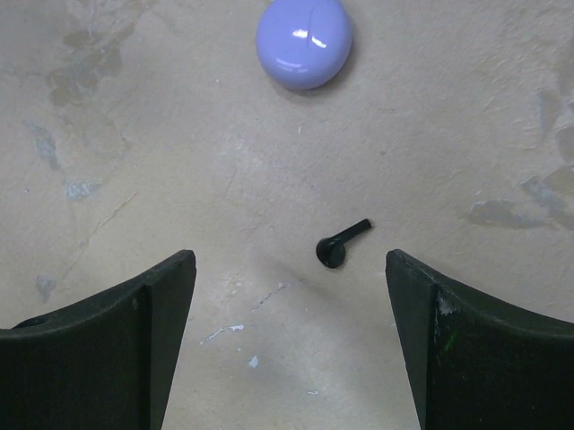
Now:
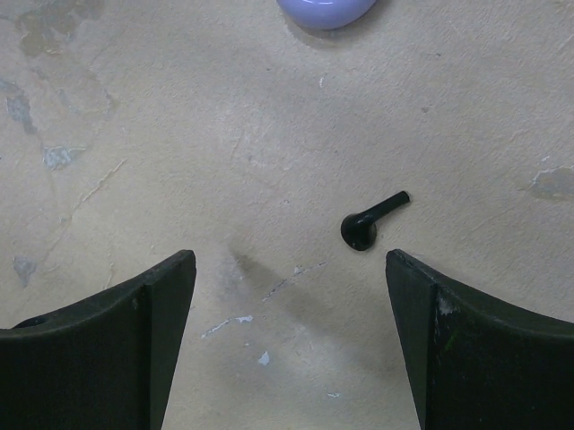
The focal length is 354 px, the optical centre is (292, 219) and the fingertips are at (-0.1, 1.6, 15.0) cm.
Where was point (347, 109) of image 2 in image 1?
[321, 152]
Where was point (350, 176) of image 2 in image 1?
[324, 206]
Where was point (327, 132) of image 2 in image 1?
[305, 170]
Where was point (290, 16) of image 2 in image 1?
[273, 79]
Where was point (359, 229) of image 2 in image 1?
[331, 250]
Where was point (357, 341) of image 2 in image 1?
[331, 345]
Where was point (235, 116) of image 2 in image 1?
[229, 156]
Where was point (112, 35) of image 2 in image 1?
[128, 89]
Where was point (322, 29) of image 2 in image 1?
[300, 88]
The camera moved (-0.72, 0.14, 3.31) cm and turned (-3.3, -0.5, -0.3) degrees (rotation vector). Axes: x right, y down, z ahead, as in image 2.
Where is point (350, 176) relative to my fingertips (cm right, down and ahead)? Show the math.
Same point in image 1: (324, 206)
Lens distortion: small
With the camera's turn undone = (324, 206) rotated by (3.3, 0.5, 0.3) degrees = (327, 186)
Disparity in x = 327 - 350 = -23 px
Pixels from centre = 327 - 292 = 35 px
Depth = (focal length * move right - pixels from centre * move ahead) / disparity = (354 * (-0.72) - 35 * 3.31) / (-23) = (-254.88 - 115.85) / (-23) = -370.73 / (-23) = 16.1 cm
Right of the camera = (x - centre x) * depth / focal length = (350 - 292) * 16.1 / 354 = 2.6 cm
Down from the camera = (y - centre y) * depth / focal length = (176 - 219) * 16.1 / 354 = -2.0 cm
Offset = (right, down, depth) - fingertips = (2.6, -2.0, 16.1) - (-0.1, 1.6, 15.0) = (2.7, -3.6, 1.1) cm
Between the fingers? no
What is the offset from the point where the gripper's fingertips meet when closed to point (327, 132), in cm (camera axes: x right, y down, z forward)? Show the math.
Same point in image 1: (305, 170)
Lens distortion: small, but the shift is too small to rely on once the turn is undone
Depth by eye ≈ 15.8 cm
Right of the camera = (x - centre x) * depth / focal length = (327 - 292) * 15.8 / 354 = 1.6 cm
Down from the camera = (y - centre y) * depth / focal length = (132 - 219) * 15.8 / 354 = -3.9 cm
Offset = (right, down, depth) - fingertips = (1.6, -3.9, 15.8) - (-0.1, 1.6, 15.0) = (1.7, -5.5, 0.8) cm
Between the fingers? no
